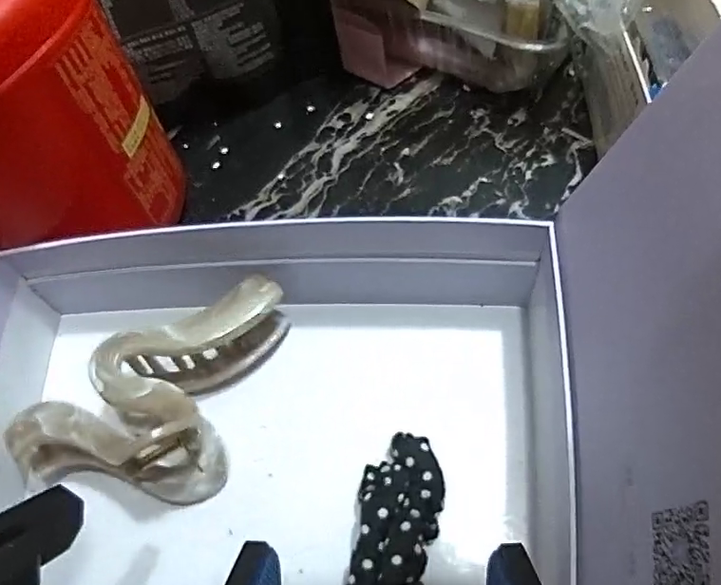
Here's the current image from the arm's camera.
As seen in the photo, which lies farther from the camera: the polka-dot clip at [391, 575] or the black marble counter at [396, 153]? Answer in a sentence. In terms of distance to the camera, between the polka-dot clip at [391, 575] and the black marble counter at [396, 153] the larger belongs to the black marble counter.
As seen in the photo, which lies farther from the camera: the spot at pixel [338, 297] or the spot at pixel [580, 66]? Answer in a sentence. In terms of distance to the camera, between the spot at pixel [338, 297] and the spot at pixel [580, 66] the larger belongs to the spot at pixel [580, 66].
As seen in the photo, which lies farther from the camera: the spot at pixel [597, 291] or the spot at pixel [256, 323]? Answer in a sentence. In terms of distance to the camera, between the spot at pixel [597, 291] and the spot at pixel [256, 323] the larger belongs to the spot at pixel [256, 323].
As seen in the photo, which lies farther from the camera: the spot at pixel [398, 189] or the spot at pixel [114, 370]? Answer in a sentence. In terms of distance to the camera, between the spot at pixel [398, 189] and the spot at pixel [114, 370] the larger belongs to the spot at pixel [398, 189].
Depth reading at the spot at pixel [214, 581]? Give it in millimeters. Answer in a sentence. The camera depth at the spot at pixel [214, 581] is 186 millimetres.
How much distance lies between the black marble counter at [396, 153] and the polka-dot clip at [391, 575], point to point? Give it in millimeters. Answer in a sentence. Between the black marble counter at [396, 153] and the polka-dot clip at [391, 575], the distance is 190 millimetres.
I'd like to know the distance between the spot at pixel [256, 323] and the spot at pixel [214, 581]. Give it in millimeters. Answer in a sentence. The 3D distance between the spot at pixel [256, 323] and the spot at pixel [214, 581] comes to 96 millimetres.
